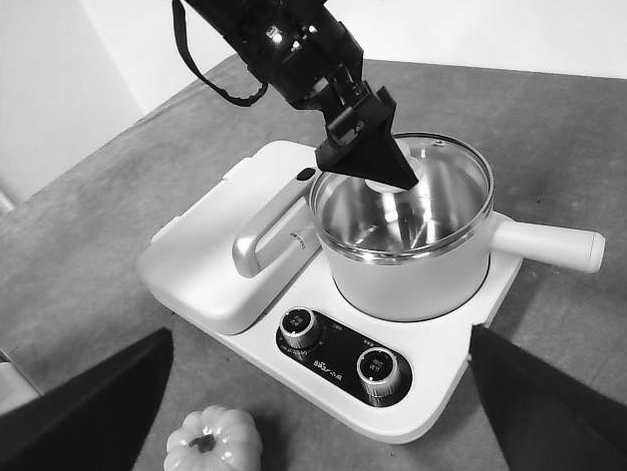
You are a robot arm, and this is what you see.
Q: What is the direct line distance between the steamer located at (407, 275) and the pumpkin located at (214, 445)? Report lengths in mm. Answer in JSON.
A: {"value_mm": 211}
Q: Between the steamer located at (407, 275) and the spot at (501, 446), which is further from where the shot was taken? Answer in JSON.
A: {"value": "steamer located at (407, 275)"}
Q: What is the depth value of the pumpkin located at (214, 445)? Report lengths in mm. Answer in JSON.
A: {"value_mm": 373}
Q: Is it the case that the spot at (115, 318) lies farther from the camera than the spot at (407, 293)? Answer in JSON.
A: {"value": true}
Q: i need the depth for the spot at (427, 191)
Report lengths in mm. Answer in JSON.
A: {"value_mm": 400}
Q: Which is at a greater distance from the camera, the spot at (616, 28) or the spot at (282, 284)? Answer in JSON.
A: {"value": "spot at (616, 28)"}
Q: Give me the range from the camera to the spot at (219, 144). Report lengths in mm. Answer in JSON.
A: {"value_mm": 818}
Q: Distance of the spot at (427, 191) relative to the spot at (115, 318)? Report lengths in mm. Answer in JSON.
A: {"value_mm": 421}
